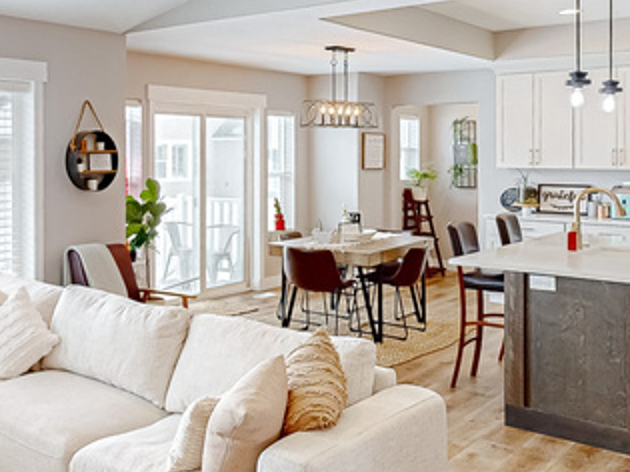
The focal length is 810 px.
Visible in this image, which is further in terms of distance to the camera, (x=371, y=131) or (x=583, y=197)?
(x=371, y=131)

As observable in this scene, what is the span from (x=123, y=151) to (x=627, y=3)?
154 inches

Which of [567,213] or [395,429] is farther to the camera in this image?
[567,213]

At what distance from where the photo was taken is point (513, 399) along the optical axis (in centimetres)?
496

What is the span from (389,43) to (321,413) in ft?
15.6

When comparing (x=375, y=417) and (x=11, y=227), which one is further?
(x=11, y=227)

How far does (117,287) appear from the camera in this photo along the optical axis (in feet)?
18.2

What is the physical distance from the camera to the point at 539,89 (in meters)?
8.32

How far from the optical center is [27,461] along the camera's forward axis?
3.05m

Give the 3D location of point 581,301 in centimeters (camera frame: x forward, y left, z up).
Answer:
(474, -120, -29)

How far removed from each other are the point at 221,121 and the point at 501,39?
103 inches

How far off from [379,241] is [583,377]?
2436 mm

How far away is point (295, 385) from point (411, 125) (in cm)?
791

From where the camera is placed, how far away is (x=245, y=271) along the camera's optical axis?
336 inches

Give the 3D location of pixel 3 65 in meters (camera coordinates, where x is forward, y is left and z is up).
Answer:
(4.74, 1.94, 1.07)

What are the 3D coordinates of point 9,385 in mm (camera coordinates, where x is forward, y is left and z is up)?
(3510, 1369, -685)

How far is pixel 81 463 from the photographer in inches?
114

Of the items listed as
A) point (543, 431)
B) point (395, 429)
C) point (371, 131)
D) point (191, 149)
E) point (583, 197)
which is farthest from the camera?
point (371, 131)

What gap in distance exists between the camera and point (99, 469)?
2.82m

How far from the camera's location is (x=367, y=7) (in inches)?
186

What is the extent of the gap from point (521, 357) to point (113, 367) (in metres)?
2.28

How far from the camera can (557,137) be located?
8328 millimetres

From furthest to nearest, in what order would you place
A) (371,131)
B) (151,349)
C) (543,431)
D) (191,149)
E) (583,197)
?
1. (371,131)
2. (191,149)
3. (583,197)
4. (543,431)
5. (151,349)
